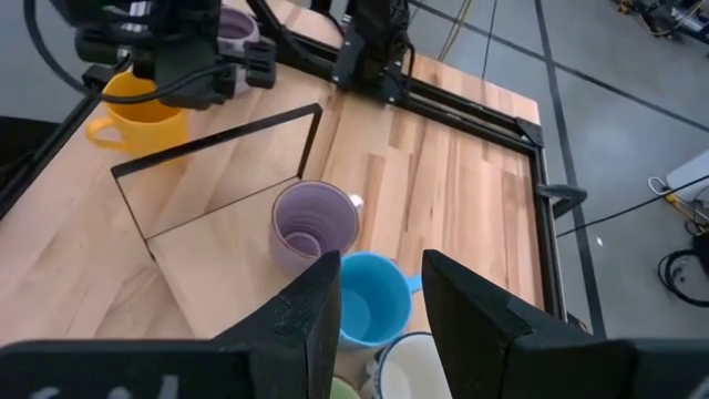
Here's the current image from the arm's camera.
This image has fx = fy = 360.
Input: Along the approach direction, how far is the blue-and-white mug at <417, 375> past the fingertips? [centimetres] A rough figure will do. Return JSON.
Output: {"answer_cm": 17}
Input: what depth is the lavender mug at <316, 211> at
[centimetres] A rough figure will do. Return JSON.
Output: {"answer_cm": 39}
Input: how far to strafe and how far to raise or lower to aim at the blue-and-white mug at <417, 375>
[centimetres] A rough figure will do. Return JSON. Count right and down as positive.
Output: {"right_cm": 5, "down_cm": 22}
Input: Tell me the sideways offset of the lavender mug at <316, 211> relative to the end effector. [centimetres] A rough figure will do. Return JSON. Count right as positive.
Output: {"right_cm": -5}
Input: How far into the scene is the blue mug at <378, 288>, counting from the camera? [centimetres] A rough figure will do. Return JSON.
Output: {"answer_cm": 38}
